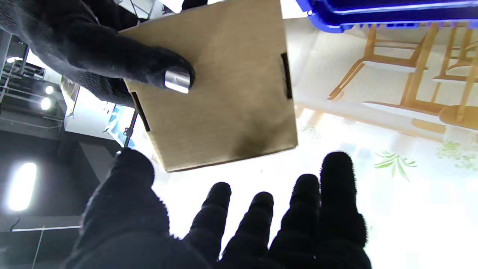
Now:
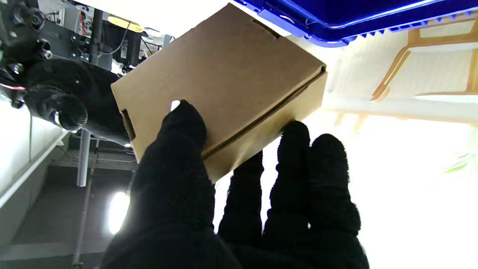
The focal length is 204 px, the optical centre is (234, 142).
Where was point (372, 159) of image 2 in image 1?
[321, 151]
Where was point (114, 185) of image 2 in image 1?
[22, 154]
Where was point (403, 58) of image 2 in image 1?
[358, 68]
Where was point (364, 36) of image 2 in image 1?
[361, 26]
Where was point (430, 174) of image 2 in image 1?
[364, 168]
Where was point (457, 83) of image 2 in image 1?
[394, 98]
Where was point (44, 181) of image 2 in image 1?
out of view
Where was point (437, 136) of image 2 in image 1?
[374, 138]
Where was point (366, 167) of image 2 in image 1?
[315, 157]
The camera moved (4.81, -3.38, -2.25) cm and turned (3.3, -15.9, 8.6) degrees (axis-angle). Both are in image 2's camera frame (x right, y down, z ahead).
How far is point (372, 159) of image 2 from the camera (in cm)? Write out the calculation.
Same point in image 1: (321, 151)
Lens distortion: small
With the camera's turn undone = (321, 151) rotated by (-3.3, 15.9, -8.6) degrees = (401, 145)
Shift in x = 401 - 372 = 29 px
Pixels from centre = 401 - 234 = 167 px
Depth = (focal length * move right - pixels from centre * move ahead) / shift = (204 * 4.81 - 167 * (-2.25)) / 29 = (981.24 - (-375.75)) / 29 = 1356.99 / 29 = 46.8 cm
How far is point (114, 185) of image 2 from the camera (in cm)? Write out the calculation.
Same point in image 1: (22, 154)
Lens distortion: small
With the camera's turn undone = (22, 154) rotated by (-3.3, 15.9, -8.6) degrees = (118, 184)
Shift in x = 118 - 114 = 4 px, too small to triangulate
Depth ~ 411.4 cm
